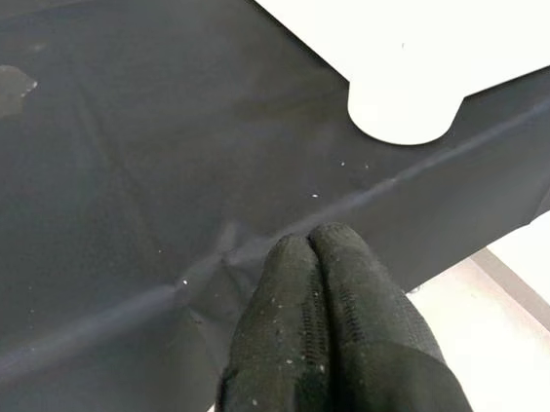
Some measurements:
10 centimetres — is the point at x=243, y=100 closer than that to the camera?
no

Estimate the distance from the camera to the point at x=139, y=193. (Unit: cm) Leave out the unit.
21.4

Would the point at x=220, y=263 be farther from the viewpoint than the point at x=314, y=41?
no

The point at x=118, y=106 and the point at x=24, y=200: which one is nearer to the camera?
point at x=24, y=200

Give me the depth of the point at x=356, y=168. (Unit: cm) Leave out the unit.
23.2

Estimate how far the point at x=139, y=193 lies from the point at x=314, y=41 in the physical scene. (Unit: cm) Leave out the unit.
17.4

